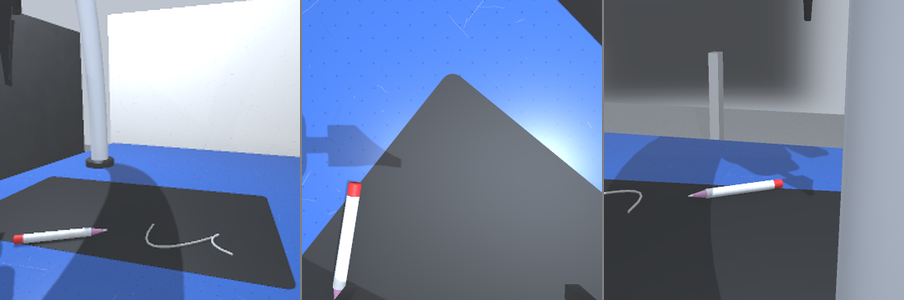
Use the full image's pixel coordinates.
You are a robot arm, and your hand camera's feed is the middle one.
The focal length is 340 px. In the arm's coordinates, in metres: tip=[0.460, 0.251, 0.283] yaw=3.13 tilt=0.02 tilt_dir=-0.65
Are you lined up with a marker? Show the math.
Marker: pixel (346, 237)
Spot straight below the gripper: (451, 188)
Gap right in the picture ≈ -0.109 m
Gap up in the picture ≈ -0.049 m
Picture right, in the arm's axes = (cos(yaw), sin(yaw)) = (cos(3.13), sin(3.13)) = (-1.000, 0.012)
Picture up, in the arm's axes = (-sin(yaw), cos(yaw)) = (-0.012, -1.000)
Move = gap right × picture right + gap up × picture up = -0.109 × (-1.000, 0.012) + (-0.049) × (-0.012, -1.000) = (0.110, 0.048) m
New position = tip + move = (0.460, 0.251) + (0.110, 0.048) = (0.570, 0.299) m
Length of the move = √(0.110² + 0.048²) = 0.120 m
Lined up (within 0.02 m)? 0.120 ≥ 0.02, so no
